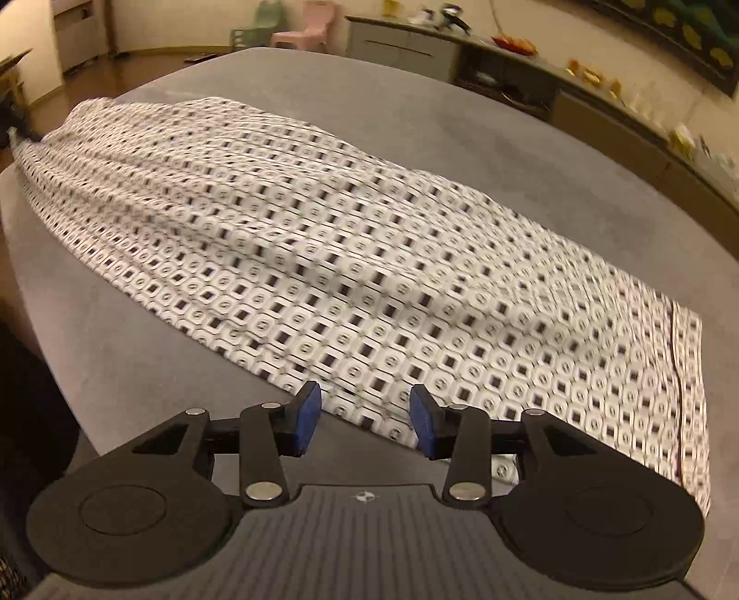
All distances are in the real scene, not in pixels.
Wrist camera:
Between the spot at pixel x=445, y=337 and the spot at pixel x=490, y=131, how far is it? Spell it out. forty-three centimetres
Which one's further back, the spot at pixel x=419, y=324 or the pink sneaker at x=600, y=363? not in frame
Point to the patterned garment. x=351, y=259
